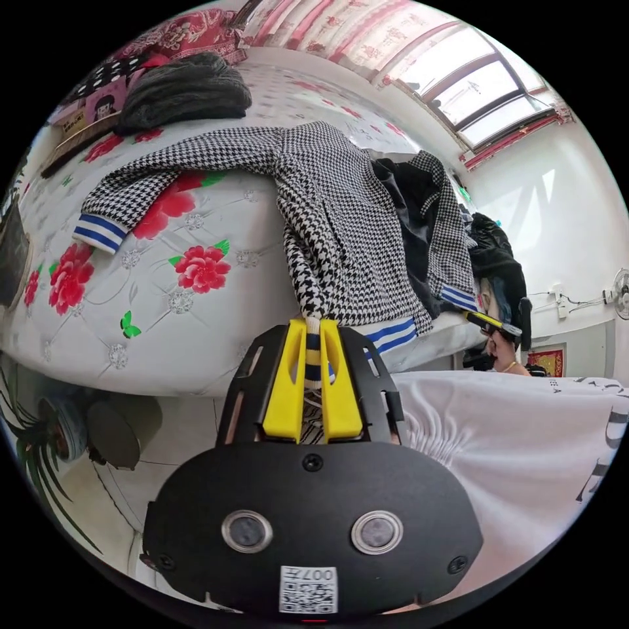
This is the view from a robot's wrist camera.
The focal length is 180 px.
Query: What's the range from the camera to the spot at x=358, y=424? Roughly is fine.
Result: 6 centimetres
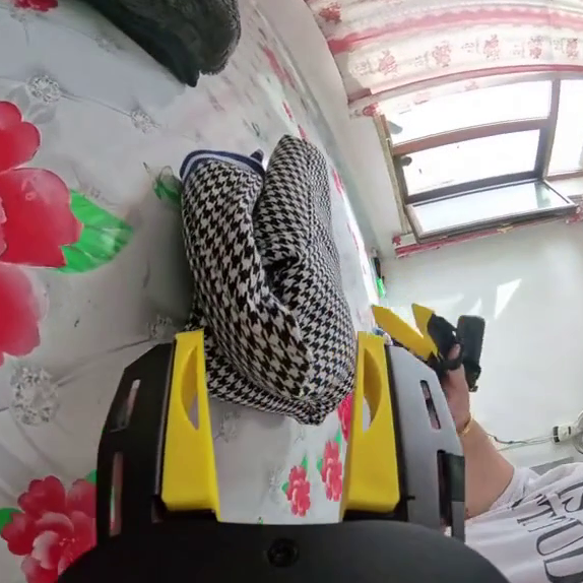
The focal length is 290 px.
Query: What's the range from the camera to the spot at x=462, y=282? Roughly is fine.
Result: 215 centimetres
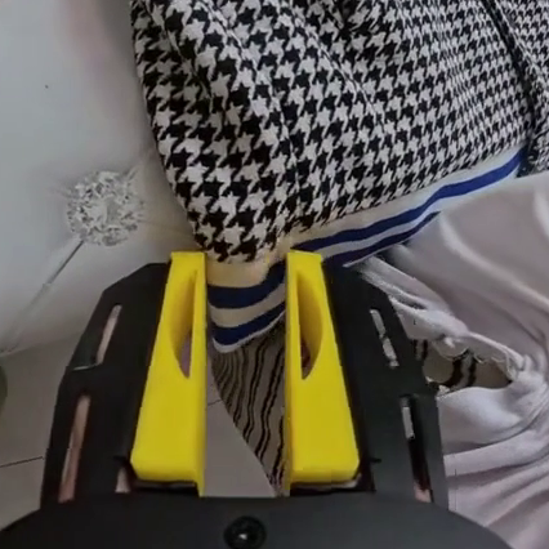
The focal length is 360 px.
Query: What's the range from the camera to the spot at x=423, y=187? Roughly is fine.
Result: 22 centimetres
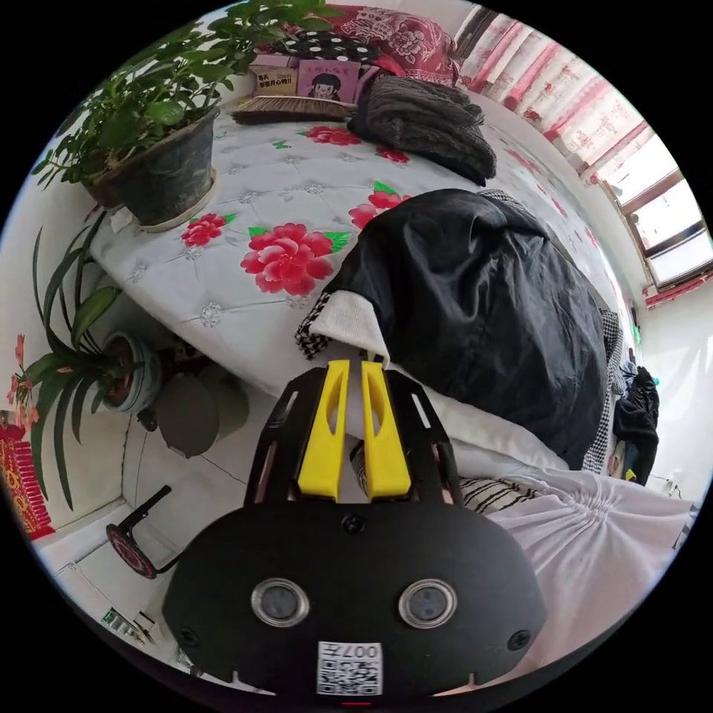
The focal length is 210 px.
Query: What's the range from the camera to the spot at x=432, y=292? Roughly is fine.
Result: 19 centimetres
